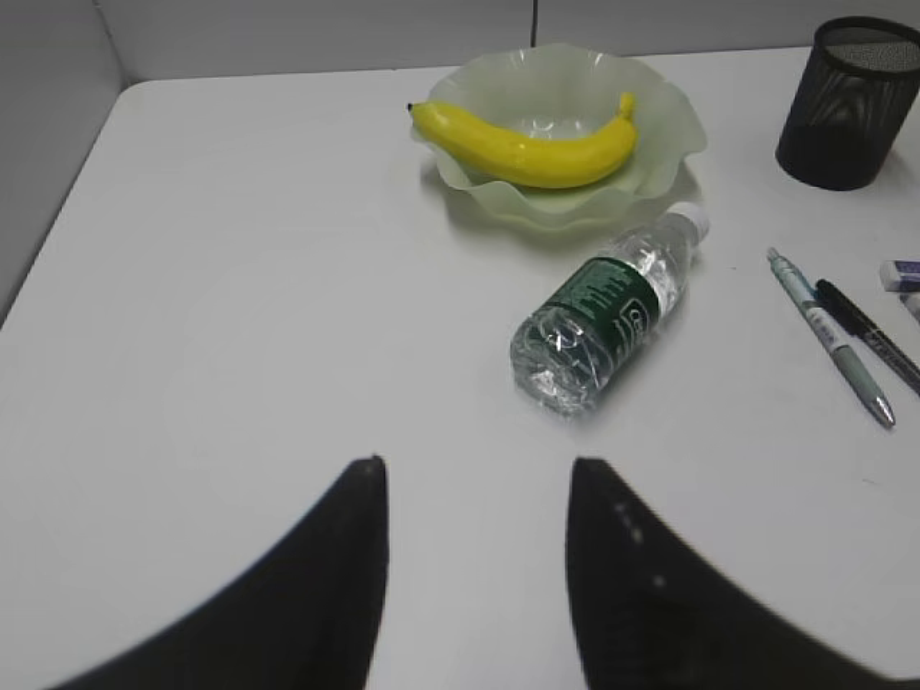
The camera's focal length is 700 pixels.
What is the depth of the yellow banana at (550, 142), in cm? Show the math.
Actual size ~ 15.4 cm
Opposite edges: (440, 146), (635, 139)
Apparent size = sqrt((635 - 440)**2 + (146 - 139)**2) = 195 px
Depth = focal length * actual size / apparent size = 700 * 15.4 / 195 = 55.3 cm
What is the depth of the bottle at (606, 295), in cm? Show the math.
Actual size ~ 5.5 cm
Opposite edges: (578, 272), (651, 330)
Apparent size = sqrt((651 - 578)**2 + (330 - 272)**2) = 93 px
Depth = focal length * actual size / apparent size = 700 * 5.5 / 93 = 41.4 cm
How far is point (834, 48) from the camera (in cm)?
53.9
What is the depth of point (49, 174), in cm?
55.6
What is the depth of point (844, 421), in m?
0.412
